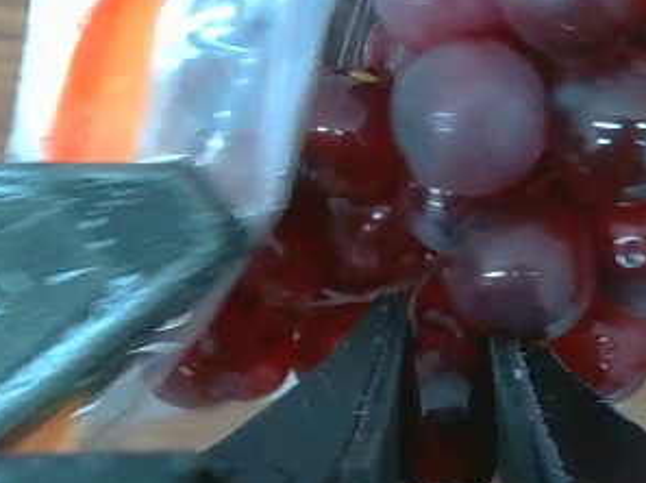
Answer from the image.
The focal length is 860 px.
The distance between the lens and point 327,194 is 129 mm.
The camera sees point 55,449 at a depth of 102 mm.
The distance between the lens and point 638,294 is 115 mm.
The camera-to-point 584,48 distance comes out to 105 mm.
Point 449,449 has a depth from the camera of 113 mm.
